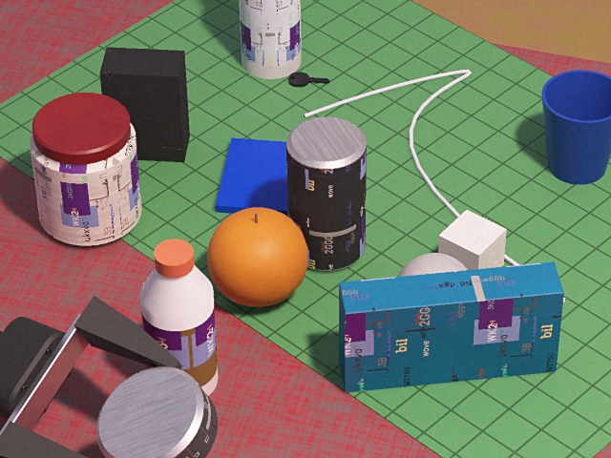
how far is it the spot at (3, 413) to the box at pixel (151, 98)
(1) 25 centimetres
(2) 38 centimetres
(3) 57 centimetres
Answer: (2)
What margin of depth does the spot at (592, 50) have over the spot at (557, 104)?
(1) 122 centimetres
(2) 67 centimetres
Answer: (1)
At what distance from the camera does the key at pixel (305, 79) appear?
(1) 195 centimetres
(2) 52 centimetres
(3) 379 centimetres
(4) 101 centimetres
Answer: (1)
Tell me the distance from the viewpoint to the jar at pixel (85, 169).
(1) 95 centimetres
(2) 172 centimetres
Answer: (2)
Guess how far the box at pixel (151, 98) is from the lens.
(1) 182 centimetres
(2) 101 centimetres
Answer: (1)
